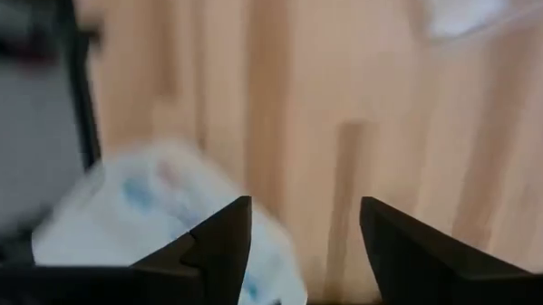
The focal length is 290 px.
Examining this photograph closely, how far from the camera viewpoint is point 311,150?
0.924 ft

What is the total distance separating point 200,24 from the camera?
0.834 feet

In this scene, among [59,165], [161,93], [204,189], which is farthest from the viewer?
[59,165]

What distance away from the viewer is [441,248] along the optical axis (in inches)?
2.57

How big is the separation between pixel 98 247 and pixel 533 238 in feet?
1.393

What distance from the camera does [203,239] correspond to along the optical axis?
71mm

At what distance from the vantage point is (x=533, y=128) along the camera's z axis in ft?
0.892

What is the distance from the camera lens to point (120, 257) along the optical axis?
0.238 m

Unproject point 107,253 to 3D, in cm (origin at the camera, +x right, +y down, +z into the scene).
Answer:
(-13.1, 8.1, 23.5)

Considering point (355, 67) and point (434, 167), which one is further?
point (434, 167)

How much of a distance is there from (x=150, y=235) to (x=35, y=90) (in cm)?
17.7

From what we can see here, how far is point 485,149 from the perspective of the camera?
10.97 inches

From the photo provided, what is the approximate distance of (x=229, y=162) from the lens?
0.286 meters

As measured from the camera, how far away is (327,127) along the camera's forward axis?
0.275 metres

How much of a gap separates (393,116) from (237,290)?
0.775 ft

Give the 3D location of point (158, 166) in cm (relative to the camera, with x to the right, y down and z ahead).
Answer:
(-9.6, 1.2, 25.0)

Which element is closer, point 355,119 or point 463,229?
point 355,119

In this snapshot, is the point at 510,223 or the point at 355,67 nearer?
the point at 355,67

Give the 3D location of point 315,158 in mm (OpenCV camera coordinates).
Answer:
(42, 6, 284)

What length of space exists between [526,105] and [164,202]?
13.14 inches

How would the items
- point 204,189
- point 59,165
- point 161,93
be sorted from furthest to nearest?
1. point 59,165
2. point 161,93
3. point 204,189

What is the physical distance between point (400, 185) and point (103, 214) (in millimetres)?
267

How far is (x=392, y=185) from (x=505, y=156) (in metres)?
0.112
